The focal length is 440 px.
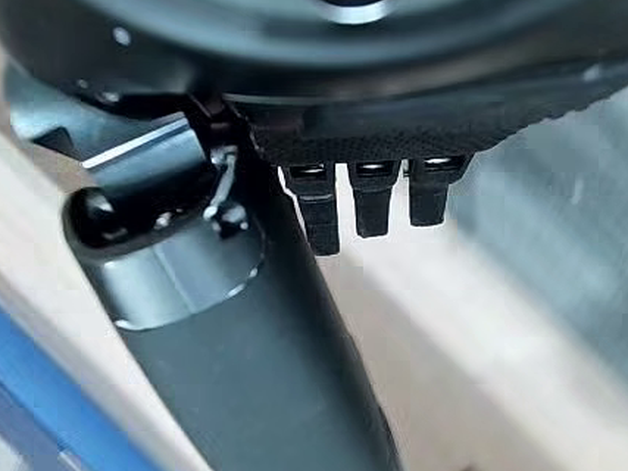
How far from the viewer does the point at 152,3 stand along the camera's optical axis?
0.044 metres

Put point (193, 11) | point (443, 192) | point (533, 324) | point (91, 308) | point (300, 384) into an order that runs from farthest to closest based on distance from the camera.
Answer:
point (533, 324) > point (91, 308) > point (443, 192) > point (300, 384) > point (193, 11)

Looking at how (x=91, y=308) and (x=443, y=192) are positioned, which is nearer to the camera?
(x=443, y=192)

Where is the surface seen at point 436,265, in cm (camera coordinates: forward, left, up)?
(53.6, -14.7, -3.7)

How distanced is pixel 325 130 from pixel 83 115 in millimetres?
31

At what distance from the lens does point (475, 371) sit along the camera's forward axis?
545mm

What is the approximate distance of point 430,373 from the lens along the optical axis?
568 millimetres

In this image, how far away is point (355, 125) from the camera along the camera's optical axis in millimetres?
61

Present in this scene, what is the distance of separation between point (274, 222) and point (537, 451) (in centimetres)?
62.2

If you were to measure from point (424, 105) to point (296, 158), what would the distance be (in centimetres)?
2.5

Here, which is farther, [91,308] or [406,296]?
[406,296]

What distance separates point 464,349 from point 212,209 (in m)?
0.546

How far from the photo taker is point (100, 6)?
0.044 m

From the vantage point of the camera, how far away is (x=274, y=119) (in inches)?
2.38

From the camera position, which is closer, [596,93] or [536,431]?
[596,93]

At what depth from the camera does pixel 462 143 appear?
71 mm

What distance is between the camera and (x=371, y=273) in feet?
1.847

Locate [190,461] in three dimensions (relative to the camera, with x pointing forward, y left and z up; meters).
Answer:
(0.271, 0.079, -0.145)

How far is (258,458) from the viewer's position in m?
0.070

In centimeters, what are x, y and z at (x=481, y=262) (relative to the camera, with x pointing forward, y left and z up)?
(52.6, -19.9, -3.3)

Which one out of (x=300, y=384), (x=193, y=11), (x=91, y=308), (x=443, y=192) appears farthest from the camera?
(x=91, y=308)

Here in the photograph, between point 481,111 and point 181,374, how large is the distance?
5.4 cm
